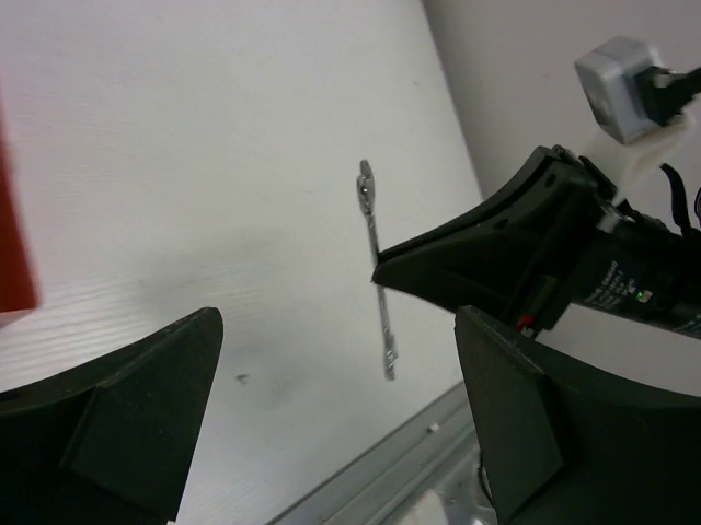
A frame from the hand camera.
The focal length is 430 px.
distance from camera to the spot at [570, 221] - 214 millimetres.
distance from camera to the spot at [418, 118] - 668 millimetres.
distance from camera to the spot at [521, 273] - 238 millimetres.
